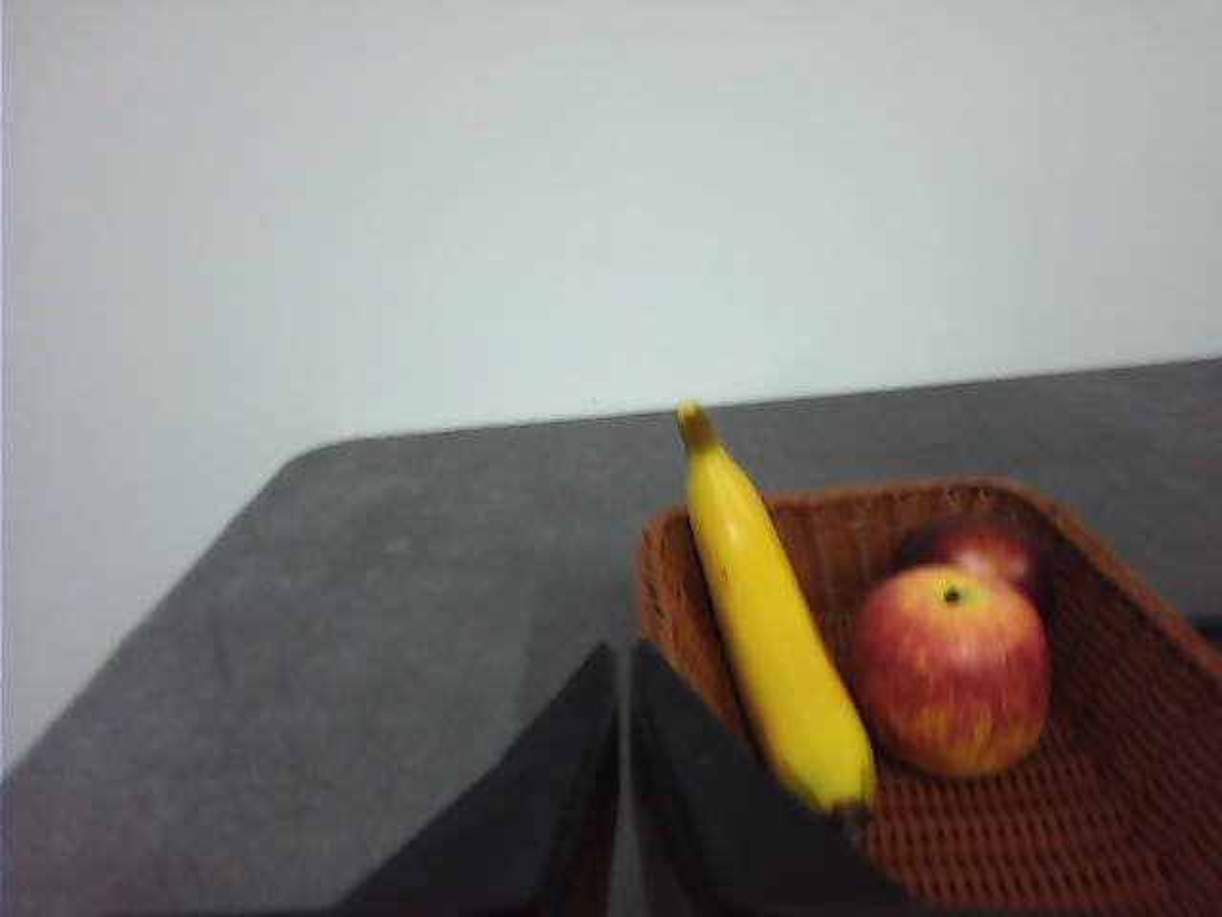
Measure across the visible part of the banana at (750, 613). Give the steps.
Actual size ≈ 3.8 cm
Endpoints: (718, 627), (803, 592)
Apparent size = √((803 - 718)² + (627 - 592)²) = 92 px
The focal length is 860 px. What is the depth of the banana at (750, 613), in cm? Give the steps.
Distance = focal length × actual size / apparent size = 860 × 3.8 / 92 = 35.5 cm
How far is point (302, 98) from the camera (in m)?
0.631
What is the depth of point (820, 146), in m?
0.664
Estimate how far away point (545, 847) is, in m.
0.074
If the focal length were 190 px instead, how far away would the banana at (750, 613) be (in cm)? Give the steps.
Distance = focal length × actual size / apparent size = 190 × 3.8 / 92 = 7.8 cm
